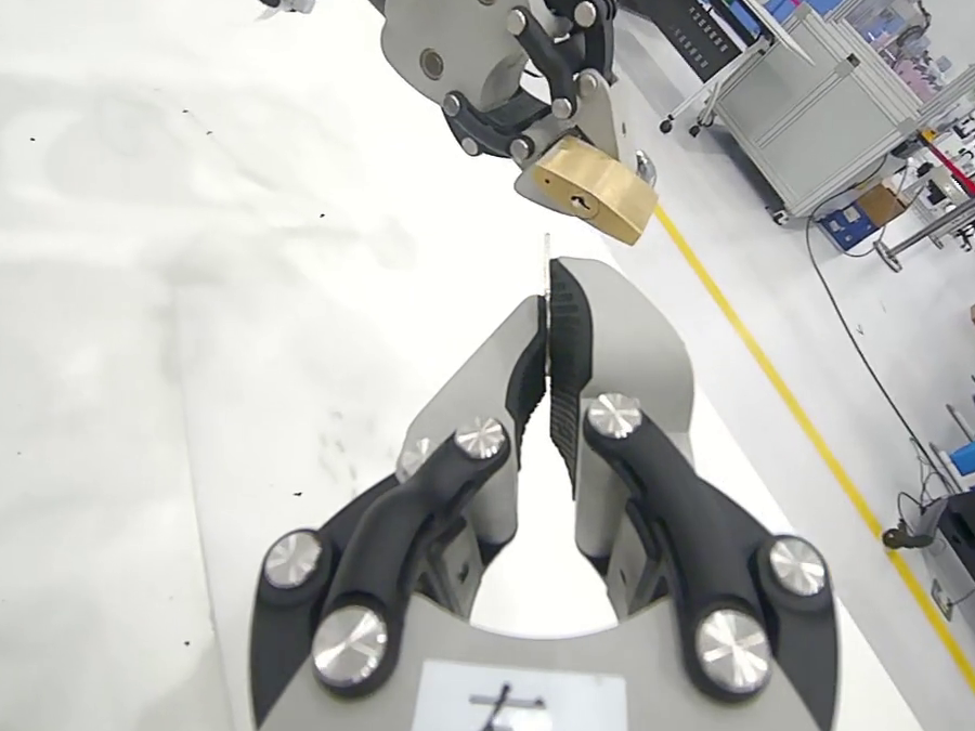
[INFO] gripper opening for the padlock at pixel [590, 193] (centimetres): 2.5
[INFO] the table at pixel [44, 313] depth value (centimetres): 25.7
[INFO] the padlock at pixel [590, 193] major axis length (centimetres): 4.7
